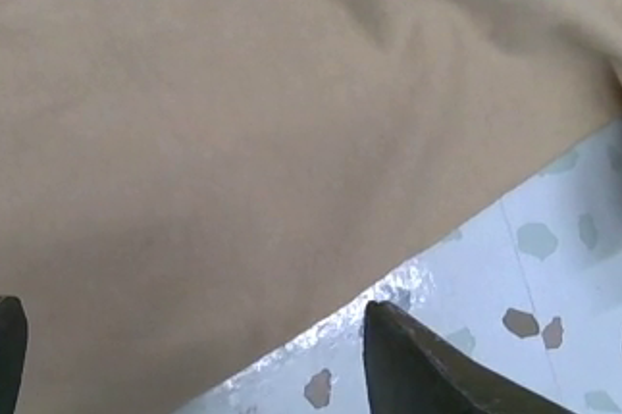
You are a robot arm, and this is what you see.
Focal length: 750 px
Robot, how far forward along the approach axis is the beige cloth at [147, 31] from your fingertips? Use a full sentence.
Depth-wise, along the approach, the beige cloth at [147, 31] lies in front of the fingers by 8.5 centimeters.
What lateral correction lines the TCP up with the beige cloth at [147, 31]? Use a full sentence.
Taken left-right from the claw, the beige cloth at [147, 31] is located 1.4 centimeters to the left.
